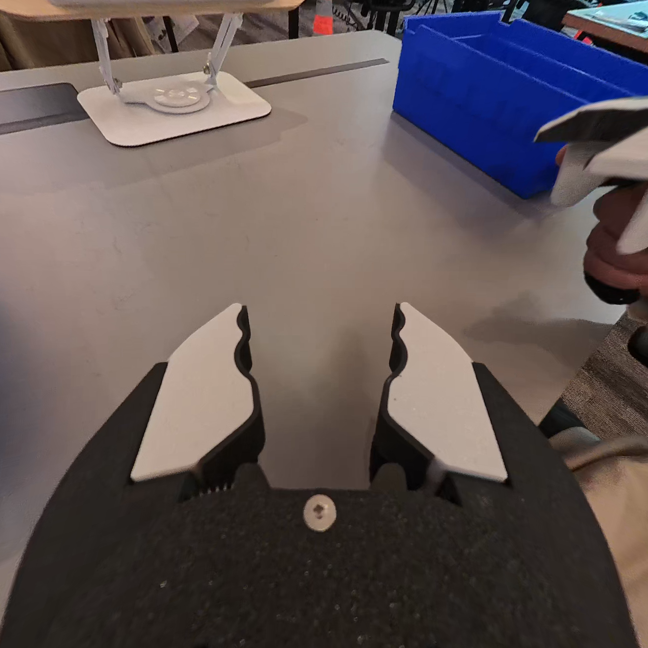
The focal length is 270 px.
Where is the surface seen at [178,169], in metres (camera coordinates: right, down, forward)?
(-0.168, -0.179, 0.314)

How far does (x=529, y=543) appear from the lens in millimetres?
49

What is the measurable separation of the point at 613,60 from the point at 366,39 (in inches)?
19.89

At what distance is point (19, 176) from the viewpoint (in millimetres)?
283

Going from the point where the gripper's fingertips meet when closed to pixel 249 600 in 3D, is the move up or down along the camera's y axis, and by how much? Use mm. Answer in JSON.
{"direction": "down", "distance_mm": 50}

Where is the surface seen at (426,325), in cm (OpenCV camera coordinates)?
(4.0, 0.1, 10.6)

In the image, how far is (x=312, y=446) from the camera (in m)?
0.18

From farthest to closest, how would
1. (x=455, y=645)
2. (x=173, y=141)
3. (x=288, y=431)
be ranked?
(x=173, y=141) > (x=288, y=431) > (x=455, y=645)

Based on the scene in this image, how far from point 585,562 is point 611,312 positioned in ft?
1.05

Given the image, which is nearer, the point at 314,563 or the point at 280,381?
the point at 314,563

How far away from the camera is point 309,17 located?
3127 millimetres

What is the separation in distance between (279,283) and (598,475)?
358 millimetres

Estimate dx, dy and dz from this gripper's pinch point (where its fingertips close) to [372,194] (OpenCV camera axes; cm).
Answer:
(5.9, -14.4, 18.1)

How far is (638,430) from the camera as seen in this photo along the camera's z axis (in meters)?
0.98

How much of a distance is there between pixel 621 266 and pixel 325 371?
0.719ft

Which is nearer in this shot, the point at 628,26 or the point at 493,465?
the point at 493,465

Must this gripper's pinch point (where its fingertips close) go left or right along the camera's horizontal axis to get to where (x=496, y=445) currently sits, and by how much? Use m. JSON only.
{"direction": "right", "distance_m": 0.042}

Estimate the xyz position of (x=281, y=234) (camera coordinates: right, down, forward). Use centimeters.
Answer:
(-4.3, -9.0, 27.5)

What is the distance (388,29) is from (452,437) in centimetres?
405.5

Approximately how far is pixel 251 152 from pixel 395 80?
37.7 centimetres

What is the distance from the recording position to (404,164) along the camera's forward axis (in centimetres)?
36.7

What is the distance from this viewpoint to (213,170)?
12.57 inches

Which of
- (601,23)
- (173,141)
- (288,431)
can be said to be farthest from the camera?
(601,23)

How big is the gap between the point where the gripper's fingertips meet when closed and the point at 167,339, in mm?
134

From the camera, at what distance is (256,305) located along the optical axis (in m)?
0.23

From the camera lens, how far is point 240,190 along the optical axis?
30.5 centimetres

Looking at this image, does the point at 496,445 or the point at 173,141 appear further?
the point at 173,141
